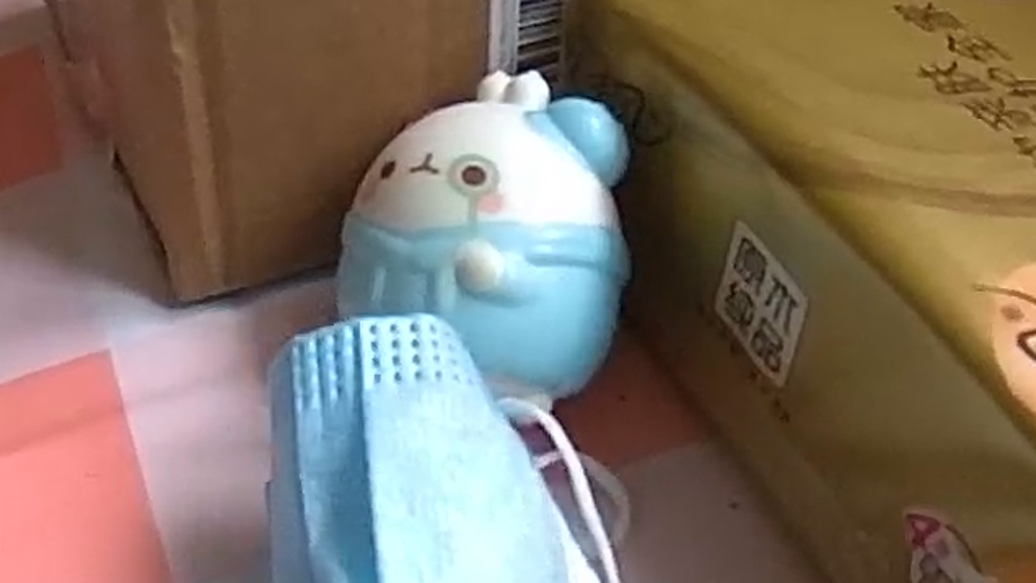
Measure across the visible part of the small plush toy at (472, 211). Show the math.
Real span ~ 4.2 cm
Endpoints: (373, 165), (623, 283)
Apparent span = sqrt((623 - 373)**2 + (283 - 165)**2) = 276 px
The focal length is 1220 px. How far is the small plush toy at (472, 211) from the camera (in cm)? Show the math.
Distance from the camera = focal length * real span / apparent span = 1220 * 4.2 / 276 = 18.6 cm
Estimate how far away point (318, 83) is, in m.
0.194
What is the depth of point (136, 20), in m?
0.181
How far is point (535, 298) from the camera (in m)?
0.173
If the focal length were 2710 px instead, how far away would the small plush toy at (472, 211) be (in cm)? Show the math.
Distance from the camera = focal length * real span / apparent span = 2710 * 4.2 / 276 = 41.2 cm
